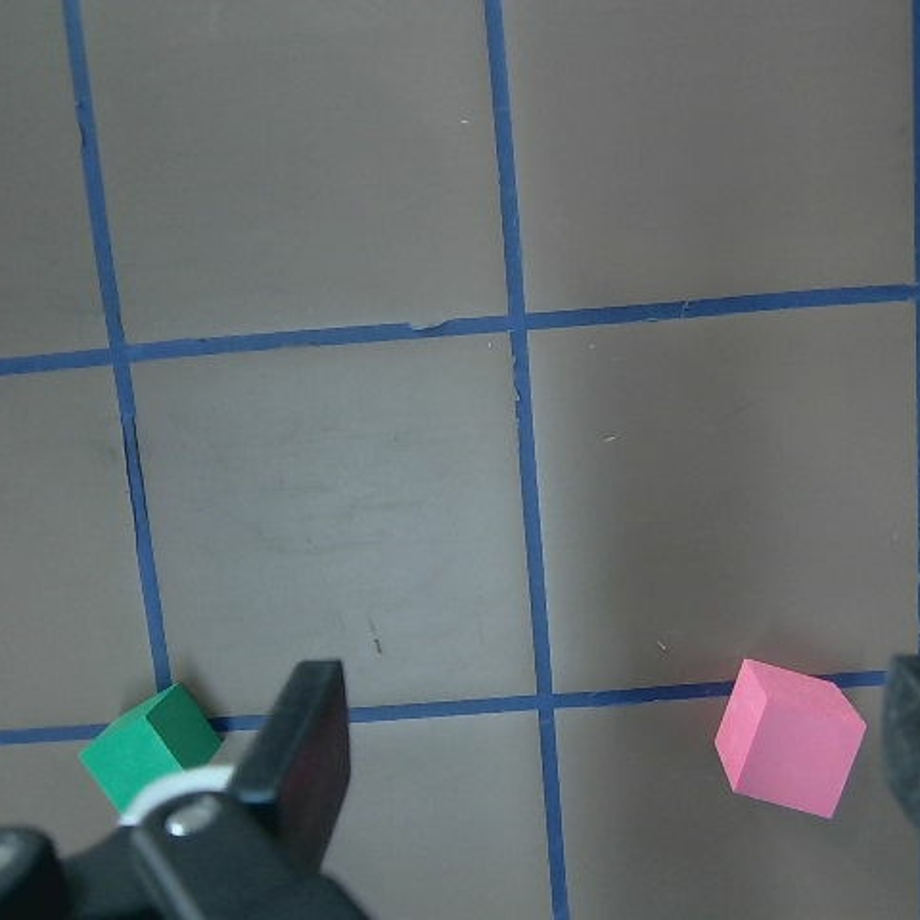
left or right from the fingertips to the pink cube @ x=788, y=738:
right
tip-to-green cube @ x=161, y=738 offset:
9.6 inches left / 7.7 inches down / 12.6 inches forward
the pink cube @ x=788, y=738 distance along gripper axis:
12.1 inches
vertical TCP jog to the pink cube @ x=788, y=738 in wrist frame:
7.2 inches down
